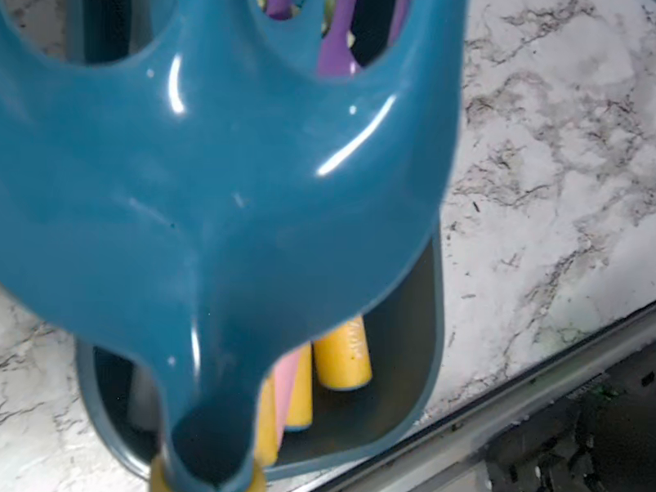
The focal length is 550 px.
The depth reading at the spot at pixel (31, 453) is 21.2 centimetres.
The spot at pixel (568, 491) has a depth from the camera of 38.5 centimetres.
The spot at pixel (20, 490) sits 20.9 centimetres from the camera.
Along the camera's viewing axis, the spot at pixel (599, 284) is 44.5 centimetres out.
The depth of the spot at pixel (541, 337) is 40.6 centimetres.
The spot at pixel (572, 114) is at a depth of 43.5 centimetres.
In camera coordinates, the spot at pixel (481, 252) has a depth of 37.7 centimetres.
